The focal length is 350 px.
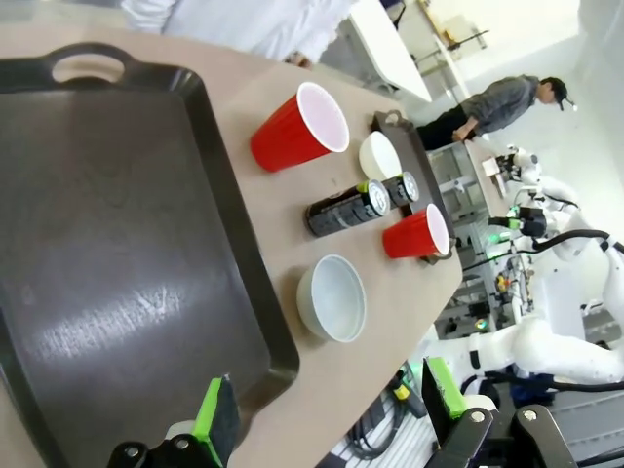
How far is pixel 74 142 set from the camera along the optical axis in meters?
0.285

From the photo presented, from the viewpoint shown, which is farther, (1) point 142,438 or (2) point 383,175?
(2) point 383,175

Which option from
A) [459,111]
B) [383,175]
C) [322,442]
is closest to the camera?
[322,442]

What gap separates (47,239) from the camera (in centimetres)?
24.6

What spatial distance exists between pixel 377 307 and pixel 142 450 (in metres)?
0.544

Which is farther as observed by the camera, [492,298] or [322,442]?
[492,298]

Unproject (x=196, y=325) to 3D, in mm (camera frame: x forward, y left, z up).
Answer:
(347, 112, -86)

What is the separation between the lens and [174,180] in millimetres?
370

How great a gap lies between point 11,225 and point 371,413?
737 mm

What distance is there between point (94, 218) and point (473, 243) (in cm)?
174.6

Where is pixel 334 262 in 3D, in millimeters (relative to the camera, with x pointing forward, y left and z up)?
(524, -45, -31)

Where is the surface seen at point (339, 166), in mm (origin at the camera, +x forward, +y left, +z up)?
(622, -63, 135)

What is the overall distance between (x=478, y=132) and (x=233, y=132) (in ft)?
4.558

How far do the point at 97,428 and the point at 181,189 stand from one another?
261 mm

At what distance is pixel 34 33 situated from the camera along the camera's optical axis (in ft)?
0.838

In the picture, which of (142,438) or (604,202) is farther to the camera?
(604,202)

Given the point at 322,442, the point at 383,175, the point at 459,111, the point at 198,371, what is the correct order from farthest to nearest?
the point at 459,111, the point at 383,175, the point at 322,442, the point at 198,371

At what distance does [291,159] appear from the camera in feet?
1.496

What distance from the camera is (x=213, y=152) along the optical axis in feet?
1.314

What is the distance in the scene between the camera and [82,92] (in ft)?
0.982

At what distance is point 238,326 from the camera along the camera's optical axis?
386 mm

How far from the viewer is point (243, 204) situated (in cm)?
39.7

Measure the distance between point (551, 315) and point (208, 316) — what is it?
6.001 ft
